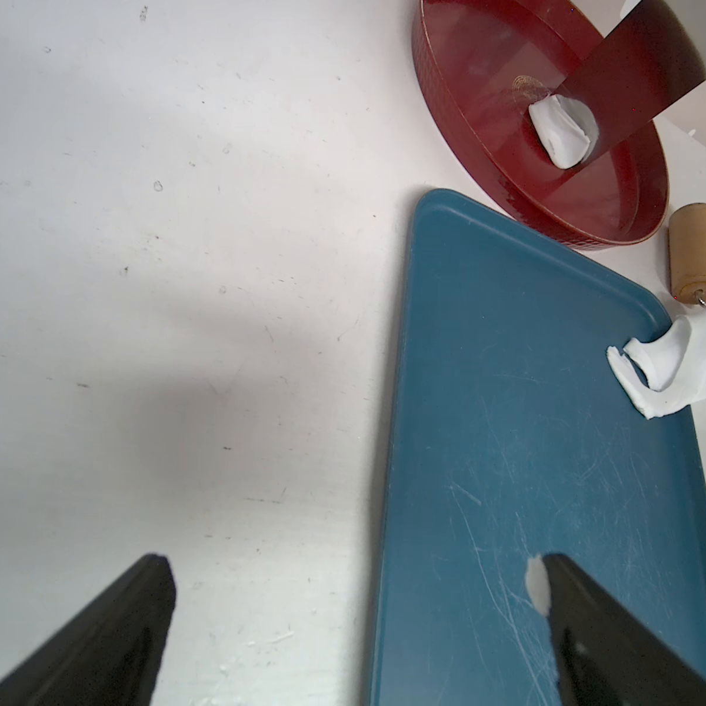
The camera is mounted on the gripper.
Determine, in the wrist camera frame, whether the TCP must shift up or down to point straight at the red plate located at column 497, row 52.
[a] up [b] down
a

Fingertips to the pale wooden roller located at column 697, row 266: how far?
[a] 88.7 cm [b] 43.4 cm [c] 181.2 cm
b

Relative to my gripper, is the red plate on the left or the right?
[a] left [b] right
b

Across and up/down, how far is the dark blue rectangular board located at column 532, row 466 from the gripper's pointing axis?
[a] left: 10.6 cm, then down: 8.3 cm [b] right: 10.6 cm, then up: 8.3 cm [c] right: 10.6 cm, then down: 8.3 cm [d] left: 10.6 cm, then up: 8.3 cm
c

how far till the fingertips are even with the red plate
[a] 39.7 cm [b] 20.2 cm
a

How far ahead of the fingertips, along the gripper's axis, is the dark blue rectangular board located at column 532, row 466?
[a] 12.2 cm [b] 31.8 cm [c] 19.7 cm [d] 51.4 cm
a

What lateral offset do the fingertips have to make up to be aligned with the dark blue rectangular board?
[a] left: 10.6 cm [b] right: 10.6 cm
b

